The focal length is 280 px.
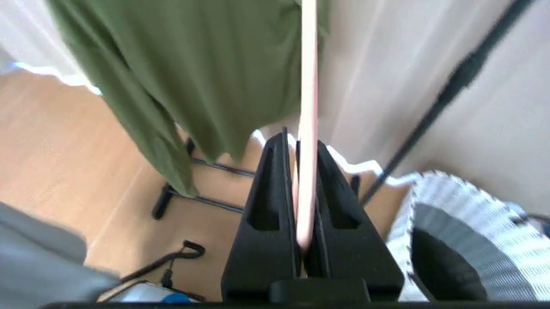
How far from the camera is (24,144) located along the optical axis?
48.13 inches

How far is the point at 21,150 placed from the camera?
3.979 ft

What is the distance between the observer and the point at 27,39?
1.008 metres

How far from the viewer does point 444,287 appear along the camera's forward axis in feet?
2.765

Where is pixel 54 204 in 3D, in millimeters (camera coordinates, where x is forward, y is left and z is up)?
(1123, 881, -209)

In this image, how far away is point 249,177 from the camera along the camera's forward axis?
1152 mm

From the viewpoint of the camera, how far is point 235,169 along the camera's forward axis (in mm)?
1157

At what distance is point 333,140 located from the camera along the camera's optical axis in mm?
1181

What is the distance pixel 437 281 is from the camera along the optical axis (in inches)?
33.72

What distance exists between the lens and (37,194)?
1.140m
